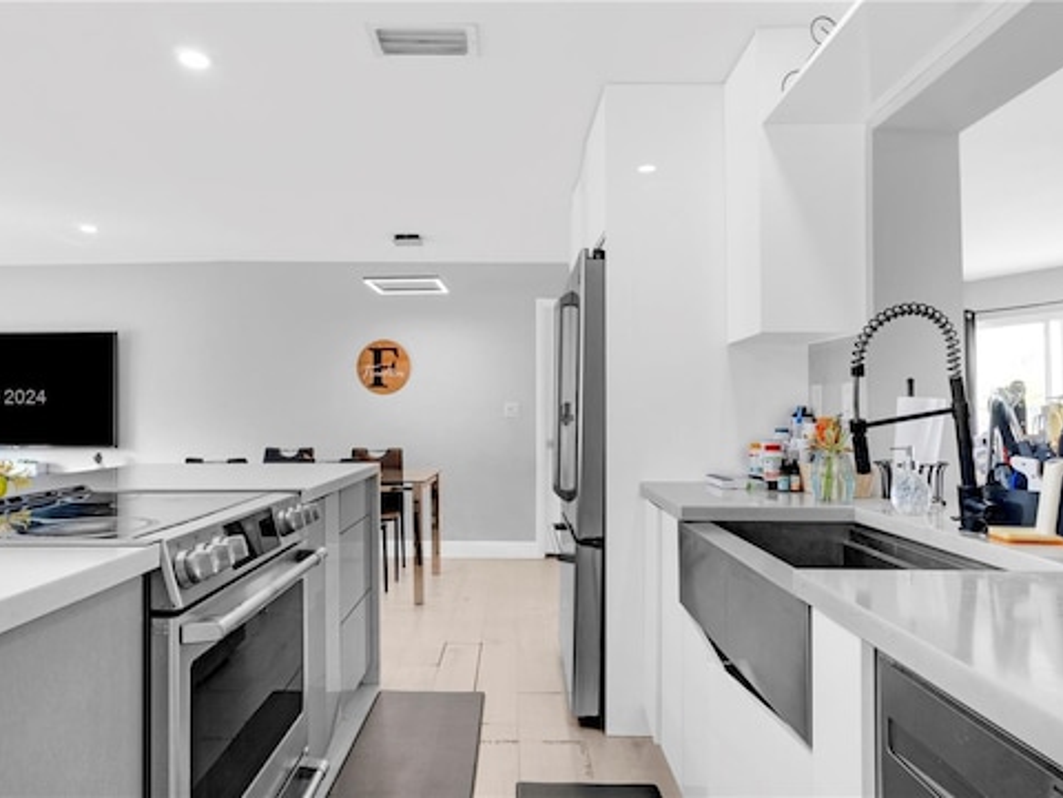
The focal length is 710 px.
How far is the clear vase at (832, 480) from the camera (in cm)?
209.0
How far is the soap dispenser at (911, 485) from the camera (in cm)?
172.5
